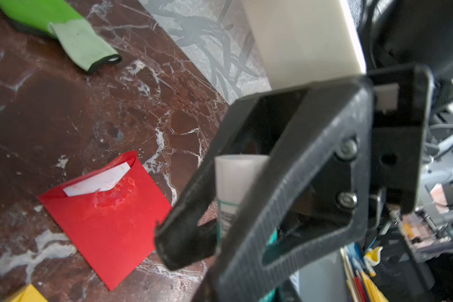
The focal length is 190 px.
1. which way from the gripper is the red envelope at (106, 222) in the image, left or right? Return JSON.
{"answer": "left"}
2. After a forward step of 8.9 in, would the gripper's fingertips sit beyond the red envelope at (106, 222)? Return JSON.
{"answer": true}
